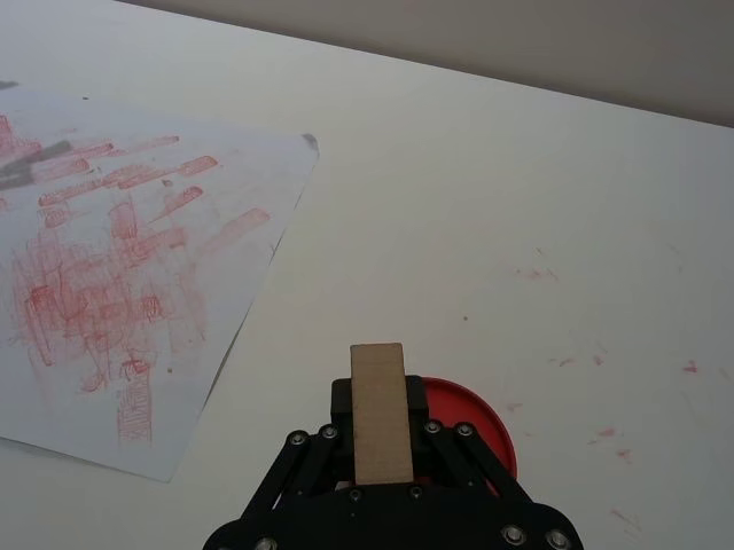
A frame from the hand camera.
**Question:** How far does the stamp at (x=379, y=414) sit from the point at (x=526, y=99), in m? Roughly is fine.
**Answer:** 0.27m

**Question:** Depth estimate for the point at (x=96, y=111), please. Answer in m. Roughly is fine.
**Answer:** 0.28m

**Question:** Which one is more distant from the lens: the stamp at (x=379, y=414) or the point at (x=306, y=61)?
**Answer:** the point at (x=306, y=61)

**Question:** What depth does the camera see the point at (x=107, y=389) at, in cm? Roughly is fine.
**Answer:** 19cm

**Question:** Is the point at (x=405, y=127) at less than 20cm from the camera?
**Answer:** no

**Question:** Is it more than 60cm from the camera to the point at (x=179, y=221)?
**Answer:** no

